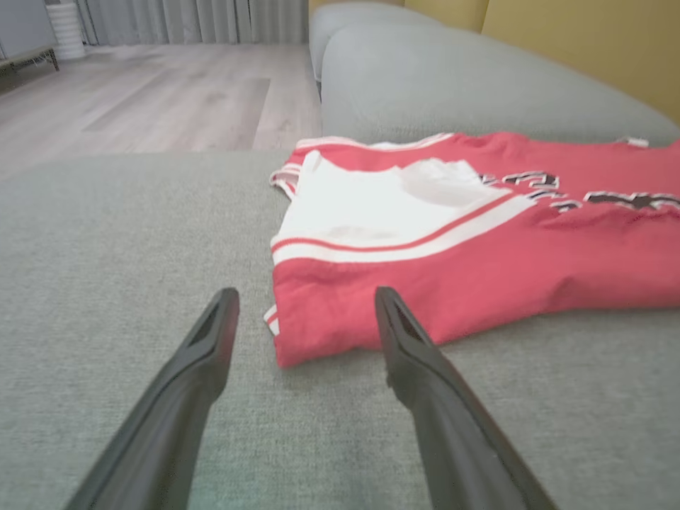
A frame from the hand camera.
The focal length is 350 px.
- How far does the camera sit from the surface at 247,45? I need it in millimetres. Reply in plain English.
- From the lens, the surface at 247,45 is about 2951 millimetres away.
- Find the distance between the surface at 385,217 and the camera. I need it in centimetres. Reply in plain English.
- The distance from the camera to the surface at 385,217 is 20.0 centimetres.
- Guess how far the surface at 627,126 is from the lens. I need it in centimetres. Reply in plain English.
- The distance between the lens and the surface at 627,126 is 55.2 centimetres.
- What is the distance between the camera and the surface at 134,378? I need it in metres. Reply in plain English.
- The estimated depth of the surface at 134,378 from the camera is 0.128 metres.
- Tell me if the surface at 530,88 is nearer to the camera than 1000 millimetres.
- Yes.
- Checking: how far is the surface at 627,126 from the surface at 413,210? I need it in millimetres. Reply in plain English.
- The Euclidean distance from the surface at 627,126 to the surface at 413,210 measures 542 millimetres.
